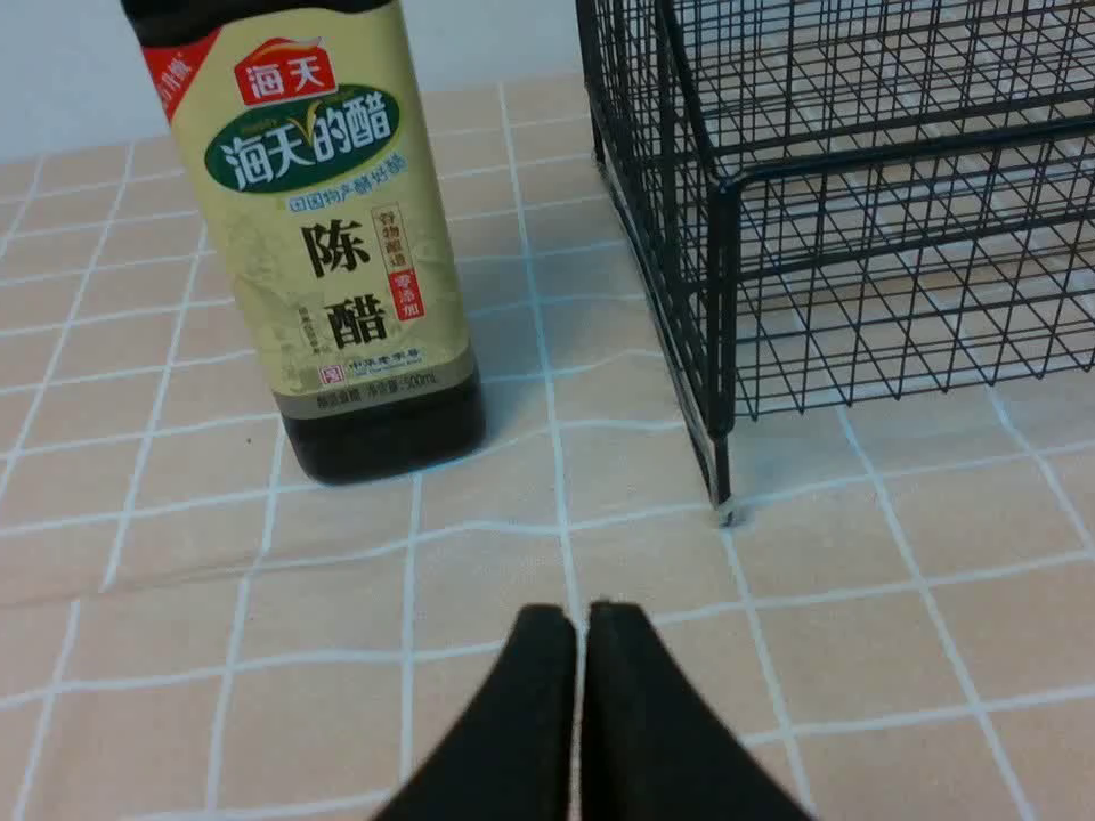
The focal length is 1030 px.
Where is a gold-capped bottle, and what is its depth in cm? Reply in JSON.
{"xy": [283, 72], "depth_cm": 25.1}
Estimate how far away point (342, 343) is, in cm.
30.8
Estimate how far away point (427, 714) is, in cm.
28.2
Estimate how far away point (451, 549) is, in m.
0.326
